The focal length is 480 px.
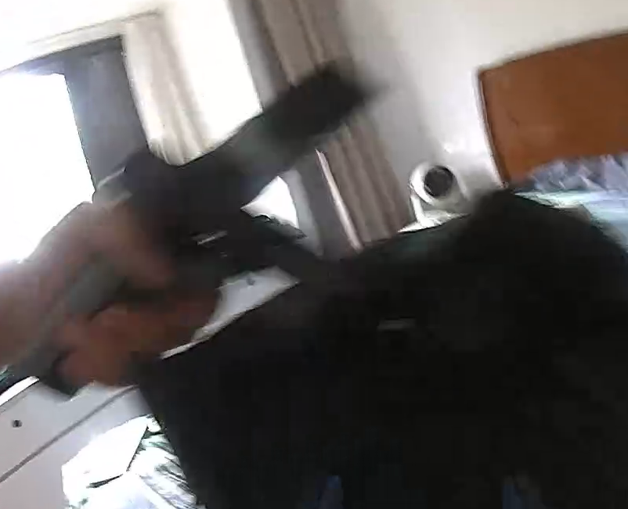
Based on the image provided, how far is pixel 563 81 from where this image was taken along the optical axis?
1.652 meters

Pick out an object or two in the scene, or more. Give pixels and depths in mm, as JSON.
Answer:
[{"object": "wooden headboard", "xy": [623, 79], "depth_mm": 1462}]

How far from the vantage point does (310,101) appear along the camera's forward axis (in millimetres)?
226

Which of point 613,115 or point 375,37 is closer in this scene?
point 613,115

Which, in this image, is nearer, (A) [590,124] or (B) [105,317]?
(B) [105,317]

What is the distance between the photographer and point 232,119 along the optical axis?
2491 mm

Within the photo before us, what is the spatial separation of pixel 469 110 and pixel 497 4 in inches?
21.43

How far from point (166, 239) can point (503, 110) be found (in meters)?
1.981

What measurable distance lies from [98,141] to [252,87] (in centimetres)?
100.3

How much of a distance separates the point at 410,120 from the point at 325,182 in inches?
21.45

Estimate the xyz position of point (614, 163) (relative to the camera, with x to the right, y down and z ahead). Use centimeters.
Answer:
(108.0, -39.5, 152.1)

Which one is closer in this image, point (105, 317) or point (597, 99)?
point (105, 317)

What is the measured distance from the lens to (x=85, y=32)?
249.5cm

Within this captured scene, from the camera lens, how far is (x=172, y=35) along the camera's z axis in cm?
267.3

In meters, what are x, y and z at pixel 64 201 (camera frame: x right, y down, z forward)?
(-1.451, -0.368, 2.510)

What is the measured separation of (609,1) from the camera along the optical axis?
57.72 inches

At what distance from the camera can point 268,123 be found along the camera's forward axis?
0.223 m

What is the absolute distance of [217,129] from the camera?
2.620 m
